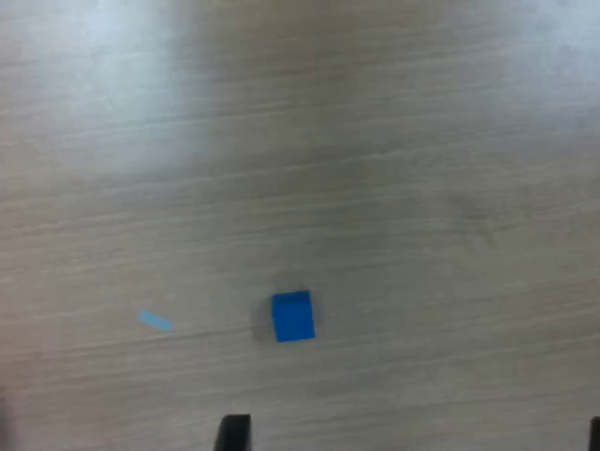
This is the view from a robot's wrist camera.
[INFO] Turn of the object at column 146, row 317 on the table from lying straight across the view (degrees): 26°
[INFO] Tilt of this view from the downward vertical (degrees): 10°
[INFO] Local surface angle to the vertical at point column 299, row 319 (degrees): 88°
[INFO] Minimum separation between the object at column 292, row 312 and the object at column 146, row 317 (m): 0.071 metres
